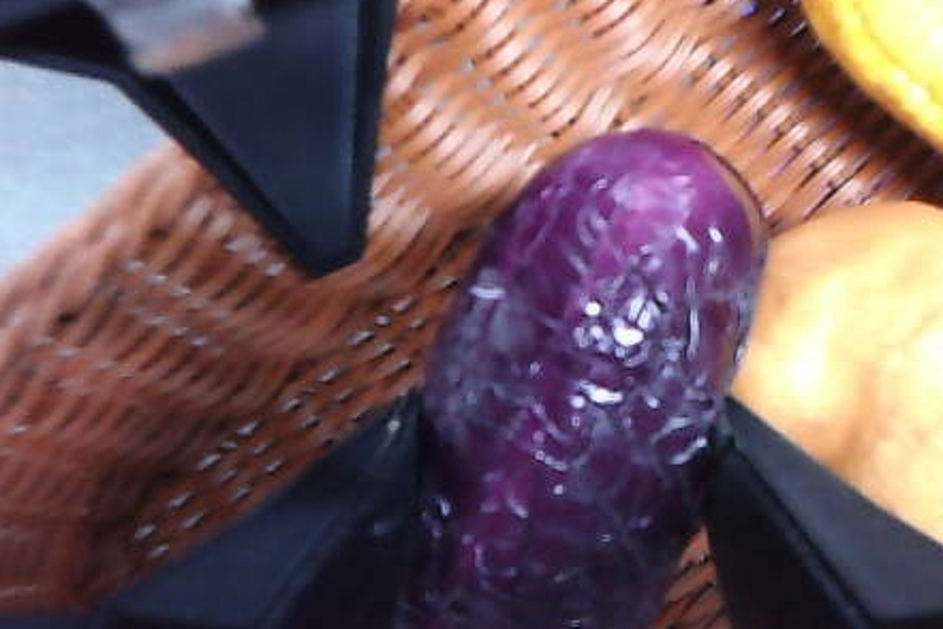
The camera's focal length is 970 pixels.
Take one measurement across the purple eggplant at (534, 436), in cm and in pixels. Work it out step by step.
True span ≈ 3.2 cm
Endpoints: (424, 408), (702, 481)
Span in the image = √((702 − 424)² + (481 − 408)²) = 287 px
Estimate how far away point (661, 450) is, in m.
0.106
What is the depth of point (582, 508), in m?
0.104
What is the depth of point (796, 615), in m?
0.078
